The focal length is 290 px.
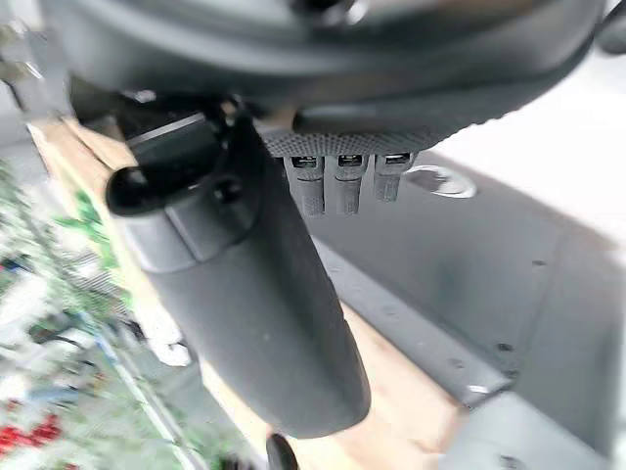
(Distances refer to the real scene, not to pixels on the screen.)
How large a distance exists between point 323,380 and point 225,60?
75 mm

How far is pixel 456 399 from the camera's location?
1.125 feet

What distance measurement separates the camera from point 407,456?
33.3cm

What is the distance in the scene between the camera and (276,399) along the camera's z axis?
77mm

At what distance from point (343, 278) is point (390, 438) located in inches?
7.75

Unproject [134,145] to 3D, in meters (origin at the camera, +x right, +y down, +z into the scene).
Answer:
(-0.030, -0.017, 0.051)

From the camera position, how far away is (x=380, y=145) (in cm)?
8.0

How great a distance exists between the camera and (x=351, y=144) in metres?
0.081

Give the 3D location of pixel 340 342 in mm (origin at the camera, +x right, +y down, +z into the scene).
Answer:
(9, 28, 82)

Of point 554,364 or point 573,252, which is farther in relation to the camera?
point 573,252

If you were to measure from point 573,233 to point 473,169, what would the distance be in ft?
0.684

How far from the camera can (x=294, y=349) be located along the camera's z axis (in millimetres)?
71

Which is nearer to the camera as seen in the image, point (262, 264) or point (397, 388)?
point (262, 264)

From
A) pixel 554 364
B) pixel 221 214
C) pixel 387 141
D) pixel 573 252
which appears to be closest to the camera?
pixel 221 214

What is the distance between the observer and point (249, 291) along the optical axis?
60mm

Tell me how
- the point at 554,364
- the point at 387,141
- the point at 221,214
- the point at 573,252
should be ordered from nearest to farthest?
the point at 221,214 < the point at 387,141 < the point at 554,364 < the point at 573,252

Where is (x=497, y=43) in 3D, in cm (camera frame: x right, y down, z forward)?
(2.8, -3.0, 4.3)

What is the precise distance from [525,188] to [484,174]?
2.95 inches

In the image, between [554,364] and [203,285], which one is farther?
[554,364]

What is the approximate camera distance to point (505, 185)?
0.564m

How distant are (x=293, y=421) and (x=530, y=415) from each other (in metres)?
0.353

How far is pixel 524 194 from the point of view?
21.57 inches

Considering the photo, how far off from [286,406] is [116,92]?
0.080 metres
